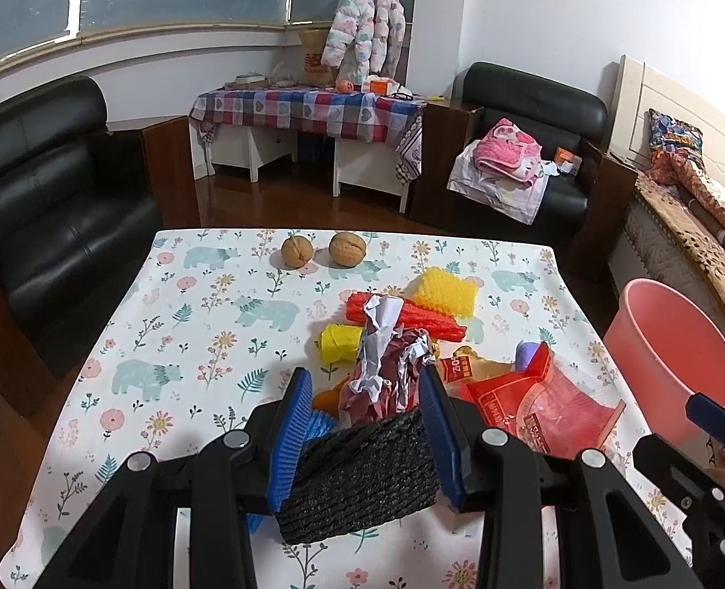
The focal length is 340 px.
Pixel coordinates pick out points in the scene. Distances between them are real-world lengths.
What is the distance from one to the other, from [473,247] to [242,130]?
166.8 cm

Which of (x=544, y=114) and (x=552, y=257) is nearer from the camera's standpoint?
(x=552, y=257)

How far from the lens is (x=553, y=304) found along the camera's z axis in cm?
34.1

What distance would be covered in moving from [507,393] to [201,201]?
5.880ft

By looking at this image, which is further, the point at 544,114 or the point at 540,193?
the point at 544,114

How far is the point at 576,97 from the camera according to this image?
1.274m

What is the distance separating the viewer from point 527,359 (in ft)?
0.713

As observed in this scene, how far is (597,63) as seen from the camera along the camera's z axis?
3.903 feet

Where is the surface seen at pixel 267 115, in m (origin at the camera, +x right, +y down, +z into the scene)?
(-0.476, -0.897, 1.470)

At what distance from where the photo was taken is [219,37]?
1401mm

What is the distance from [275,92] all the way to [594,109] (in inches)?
64.90

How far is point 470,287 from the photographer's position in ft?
1.083

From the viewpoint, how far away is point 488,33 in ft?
4.506

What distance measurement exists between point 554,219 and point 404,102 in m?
0.782

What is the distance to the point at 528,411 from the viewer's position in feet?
0.596

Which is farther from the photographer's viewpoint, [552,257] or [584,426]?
[552,257]

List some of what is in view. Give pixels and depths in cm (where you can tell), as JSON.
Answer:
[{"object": "bear-print tablecloth", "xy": [168, 336], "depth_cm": 26.4}, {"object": "red plastic packet", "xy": [540, 407], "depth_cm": 18.2}, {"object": "black foam net sleeve", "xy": [365, 473]}, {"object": "yellow foam net", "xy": [447, 290]}, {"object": "red foam net", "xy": [408, 317]}]

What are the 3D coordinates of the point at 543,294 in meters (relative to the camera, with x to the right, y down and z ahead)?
(0.211, 0.000, 0.354)
